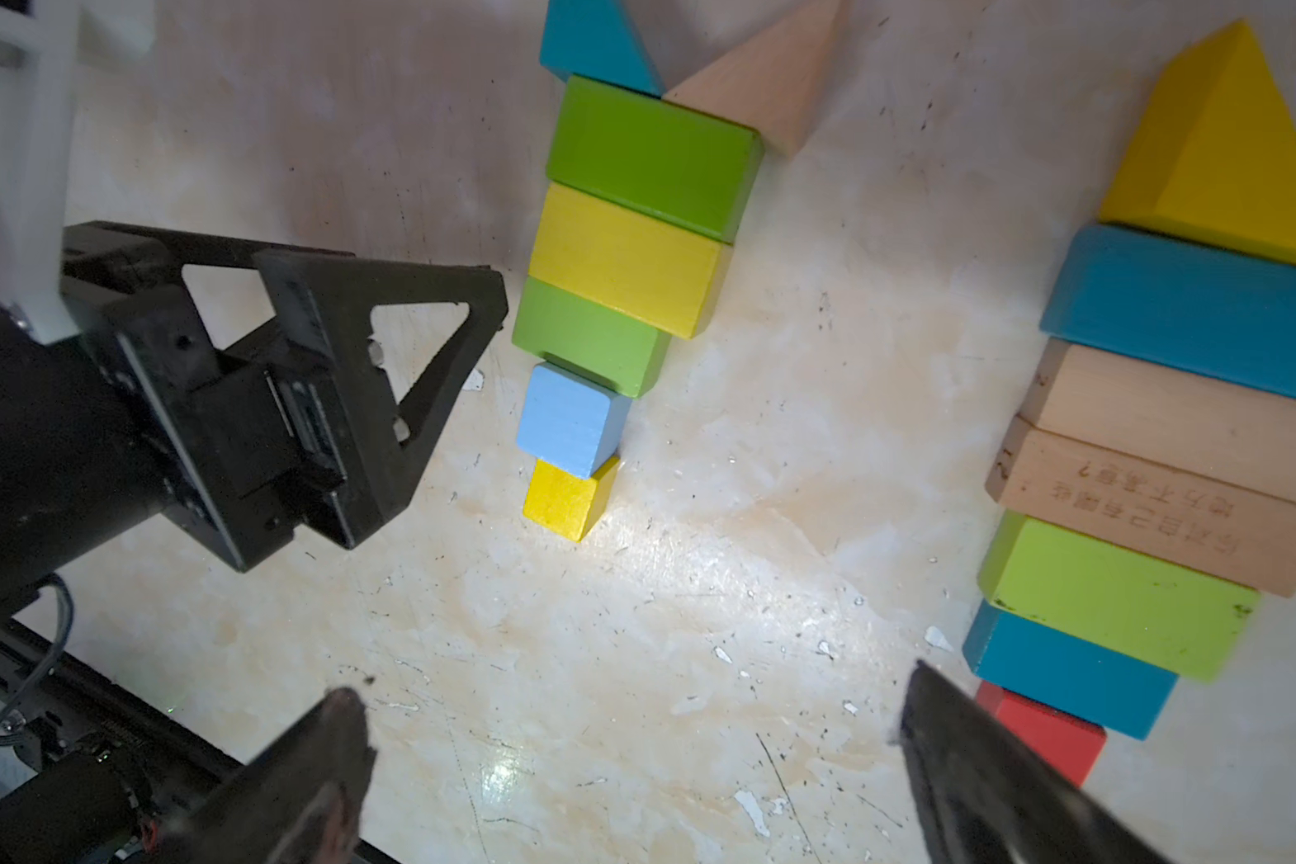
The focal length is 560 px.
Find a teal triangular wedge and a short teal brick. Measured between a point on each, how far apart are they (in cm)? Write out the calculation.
Teal triangular wedge: at (592, 24), depth: about 16.9 cm
Short teal brick: at (1062, 673), depth: about 17.5 cm
Offset in the image plane: about 23.8 cm
Depth offset = 17.5 - 16.9 = 0.6 cm
Distance = sqrt(offset in the image plane^2 + depth offset^2) = sqrt(23.8^2 + 0.6^2) = 23.8 cm
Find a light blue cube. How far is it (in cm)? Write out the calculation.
Position in the image: (570, 417)
Edge pixels: (551, 464), (588, 380)
Apparent size = sqrt((588 - 551)^2 + (464 - 380)^2) = 92 px
True size: about 3.1 cm
Depth = focal length * true size / apparent size = 560 * 3.1 / 92 = 18.9 cm
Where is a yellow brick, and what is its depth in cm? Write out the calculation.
Position in the image: (626, 259)
Edge pixels: (538, 231), (717, 296)
Apparent size = sqrt((717 - 538)^2 + (296 - 231)^2) = 190 px
True size: about 6.3 cm
Depth = focal length * true size / apparent size = 560 * 6.3 / 190 = 18.6 cm
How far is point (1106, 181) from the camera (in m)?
0.16
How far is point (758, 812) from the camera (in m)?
0.23
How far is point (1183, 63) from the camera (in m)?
0.14
